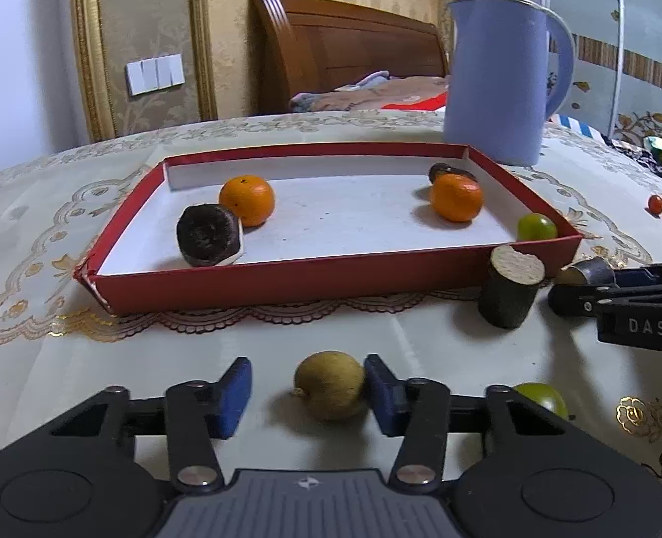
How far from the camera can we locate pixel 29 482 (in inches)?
1.68

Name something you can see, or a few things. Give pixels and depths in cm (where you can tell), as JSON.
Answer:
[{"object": "loose green fruit", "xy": [542, 398]}, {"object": "small yellow-brown round fruit", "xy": [330, 386], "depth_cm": 13.2}, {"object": "red tray", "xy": [336, 284], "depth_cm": 20.1}]

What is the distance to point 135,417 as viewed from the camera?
8.2 centimetres

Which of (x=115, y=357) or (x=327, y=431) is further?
(x=115, y=357)

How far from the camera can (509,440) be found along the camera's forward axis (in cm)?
6.7

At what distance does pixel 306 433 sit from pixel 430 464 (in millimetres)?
89

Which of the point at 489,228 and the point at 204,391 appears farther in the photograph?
the point at 489,228

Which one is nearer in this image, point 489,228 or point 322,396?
point 322,396

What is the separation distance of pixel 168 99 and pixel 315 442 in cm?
101.0

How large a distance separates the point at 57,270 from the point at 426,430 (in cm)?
28.1

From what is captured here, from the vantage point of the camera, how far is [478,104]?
1.382 feet

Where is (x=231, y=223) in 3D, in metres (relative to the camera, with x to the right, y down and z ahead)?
(-0.060, -0.028, 0.218)

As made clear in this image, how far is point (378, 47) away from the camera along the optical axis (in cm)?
157.0

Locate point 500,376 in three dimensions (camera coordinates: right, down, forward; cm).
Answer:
(8.5, 5.2, 16.6)

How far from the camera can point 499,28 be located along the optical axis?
0.358 m

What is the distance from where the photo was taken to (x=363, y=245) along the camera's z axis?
0.258 metres

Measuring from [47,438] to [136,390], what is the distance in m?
0.103

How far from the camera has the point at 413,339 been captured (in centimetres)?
18.8
